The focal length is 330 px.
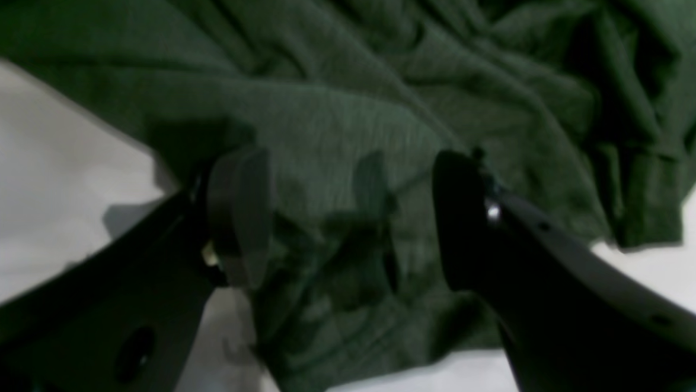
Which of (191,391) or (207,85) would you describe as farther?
(191,391)

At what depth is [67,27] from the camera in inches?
5.28

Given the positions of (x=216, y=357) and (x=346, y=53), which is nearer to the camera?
(x=346, y=53)

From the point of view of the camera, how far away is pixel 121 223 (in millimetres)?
159

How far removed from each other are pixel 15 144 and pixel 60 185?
24 mm

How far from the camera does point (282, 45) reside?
0.449 ft

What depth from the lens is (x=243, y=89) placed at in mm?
137

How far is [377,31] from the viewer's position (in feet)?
0.480

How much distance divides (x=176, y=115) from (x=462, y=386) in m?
0.249

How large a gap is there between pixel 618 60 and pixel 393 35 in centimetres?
12.7

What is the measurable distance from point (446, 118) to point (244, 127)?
9.5 centimetres

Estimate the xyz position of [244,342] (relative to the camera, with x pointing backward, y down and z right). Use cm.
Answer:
(-18.8, 8.5, -6.0)

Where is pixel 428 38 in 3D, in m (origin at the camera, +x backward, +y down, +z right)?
(-0.149, -0.072, 0.037)

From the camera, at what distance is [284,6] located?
142 millimetres

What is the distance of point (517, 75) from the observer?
0.159 m

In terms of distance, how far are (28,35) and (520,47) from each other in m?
0.223

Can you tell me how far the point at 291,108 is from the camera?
5.55 inches

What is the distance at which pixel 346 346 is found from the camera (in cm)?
17.7

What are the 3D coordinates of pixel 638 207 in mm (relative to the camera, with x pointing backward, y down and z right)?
(-199, 7, 180)

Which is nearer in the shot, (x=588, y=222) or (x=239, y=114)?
(x=239, y=114)

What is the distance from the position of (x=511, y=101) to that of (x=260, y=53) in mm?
120
